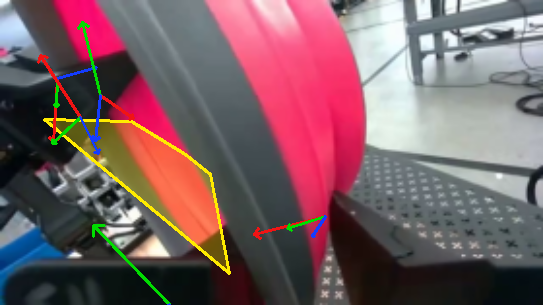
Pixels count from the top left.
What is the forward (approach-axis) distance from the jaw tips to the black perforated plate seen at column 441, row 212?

11.3 centimetres

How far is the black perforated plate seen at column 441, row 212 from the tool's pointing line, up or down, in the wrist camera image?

Down: 7.9 centimetres

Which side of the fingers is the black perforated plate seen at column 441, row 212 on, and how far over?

Right: 14.0 centimetres

